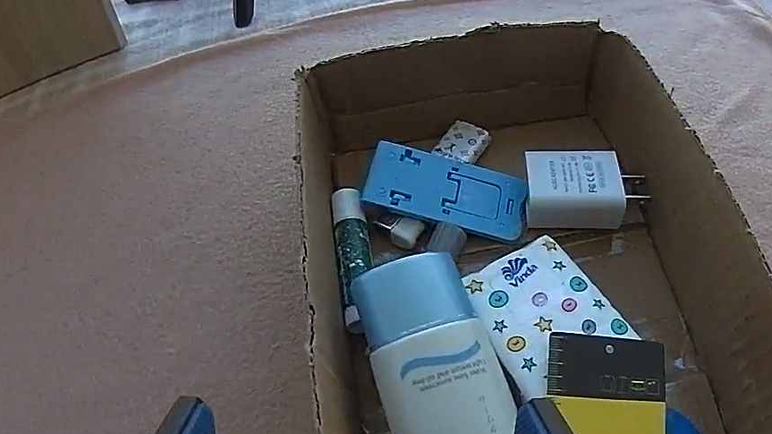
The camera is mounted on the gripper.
**Question:** Where the cardboard box at <733, 220> currently is, that's where the tissue pack at <547, 305> should go; what's the move in the camera's left/right, up/down and forward/back directions? (Unit: cm)
**Answer:** Right: 7.6 cm, up: 3.4 cm, back: 2.5 cm.

**Question:** Toward the tissue pack at <547, 305>, does the blue phone stand at <439, 189> need to move up or down in the image?
**Answer:** Down.

**Question:** Would a person carrying the cardboard box at <733, 220> over to the white charger at <578, 189> have to move it toward the right or the left side of the photo?
**Answer:** Left.

**Question:** Which direction, right or left, would a robot push the cardboard box at <733, 220> to get it to the blue phone stand at <439, 189>?
**Answer:** Left.

